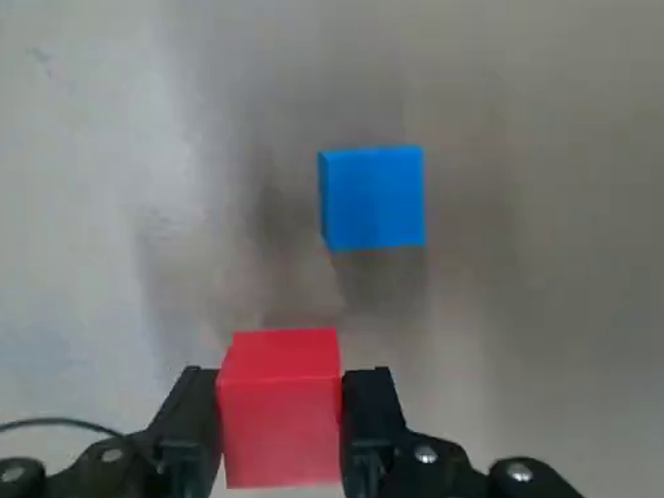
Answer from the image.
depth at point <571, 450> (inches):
10
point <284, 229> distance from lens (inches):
8
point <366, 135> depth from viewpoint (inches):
8
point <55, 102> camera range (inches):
8
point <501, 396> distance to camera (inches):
9
